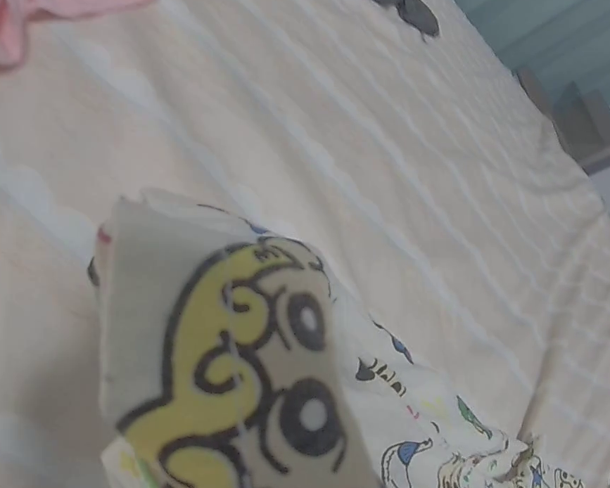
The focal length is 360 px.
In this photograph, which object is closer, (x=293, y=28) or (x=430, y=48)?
(x=293, y=28)

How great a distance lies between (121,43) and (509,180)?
22.61 inches

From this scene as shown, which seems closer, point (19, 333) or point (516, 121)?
point (19, 333)

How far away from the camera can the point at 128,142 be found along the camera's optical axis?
0.516 ft

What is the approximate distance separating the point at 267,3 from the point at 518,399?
1.533 feet

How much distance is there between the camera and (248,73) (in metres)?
0.227

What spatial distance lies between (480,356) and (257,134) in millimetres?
280

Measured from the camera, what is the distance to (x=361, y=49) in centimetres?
35.1

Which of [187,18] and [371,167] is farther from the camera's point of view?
[371,167]

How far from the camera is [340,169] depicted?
0.260 meters

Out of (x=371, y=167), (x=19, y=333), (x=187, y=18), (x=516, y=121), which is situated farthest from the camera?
(x=516, y=121)

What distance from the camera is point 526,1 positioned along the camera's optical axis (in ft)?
3.430

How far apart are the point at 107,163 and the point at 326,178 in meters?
0.144

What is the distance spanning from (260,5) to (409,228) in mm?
223

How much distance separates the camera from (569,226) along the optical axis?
0.660 m

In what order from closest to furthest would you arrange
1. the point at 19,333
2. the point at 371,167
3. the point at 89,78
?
1. the point at 19,333
2. the point at 89,78
3. the point at 371,167

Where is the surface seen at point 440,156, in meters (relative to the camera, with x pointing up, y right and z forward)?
(0.094, 0.151, 0.386)

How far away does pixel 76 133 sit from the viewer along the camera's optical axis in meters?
0.141

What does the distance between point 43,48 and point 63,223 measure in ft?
0.308

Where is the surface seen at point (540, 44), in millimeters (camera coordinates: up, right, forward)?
(769, 980, 1206)

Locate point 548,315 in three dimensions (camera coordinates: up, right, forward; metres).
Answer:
(-0.110, 0.349, 0.476)

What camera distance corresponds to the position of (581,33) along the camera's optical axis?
111.1 cm

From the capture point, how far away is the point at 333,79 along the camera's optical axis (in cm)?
29.4
